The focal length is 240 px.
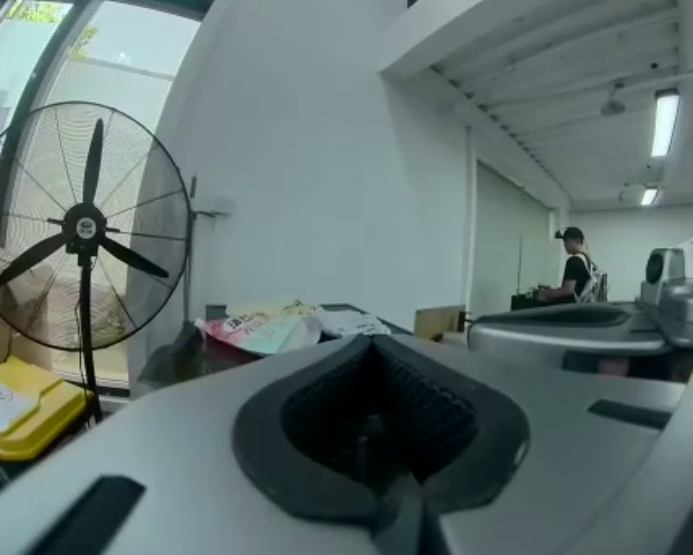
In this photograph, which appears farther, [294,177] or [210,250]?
[294,177]

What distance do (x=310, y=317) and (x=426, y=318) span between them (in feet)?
4.55

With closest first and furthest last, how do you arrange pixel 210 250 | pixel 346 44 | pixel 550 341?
pixel 550 341 → pixel 210 250 → pixel 346 44

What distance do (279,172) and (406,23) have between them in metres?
1.39

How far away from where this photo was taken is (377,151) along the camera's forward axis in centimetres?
137.1

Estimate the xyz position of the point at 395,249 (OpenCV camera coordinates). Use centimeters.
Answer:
(31.5, -17.9, 156.2)

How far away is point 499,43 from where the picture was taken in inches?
39.27

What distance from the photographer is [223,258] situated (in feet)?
3.44

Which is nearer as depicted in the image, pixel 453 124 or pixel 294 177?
pixel 294 177

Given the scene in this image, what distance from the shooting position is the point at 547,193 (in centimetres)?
334.1

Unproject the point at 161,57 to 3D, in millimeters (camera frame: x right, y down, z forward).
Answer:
(-1134, -1195, 878)

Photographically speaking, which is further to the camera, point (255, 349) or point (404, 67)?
point (404, 67)

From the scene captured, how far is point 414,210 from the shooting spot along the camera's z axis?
1610mm

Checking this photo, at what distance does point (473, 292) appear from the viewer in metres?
2.43

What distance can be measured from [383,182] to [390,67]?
2.782ft

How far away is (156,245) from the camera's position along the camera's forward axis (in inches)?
30.73

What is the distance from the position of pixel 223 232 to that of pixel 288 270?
0.36m

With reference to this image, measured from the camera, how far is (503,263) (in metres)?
2.80

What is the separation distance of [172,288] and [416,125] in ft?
5.81

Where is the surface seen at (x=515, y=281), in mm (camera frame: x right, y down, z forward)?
(2380, 149, 3076)

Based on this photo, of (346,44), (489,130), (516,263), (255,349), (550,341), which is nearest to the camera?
(550,341)

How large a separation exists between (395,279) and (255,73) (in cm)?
145.2

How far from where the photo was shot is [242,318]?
2.029 ft
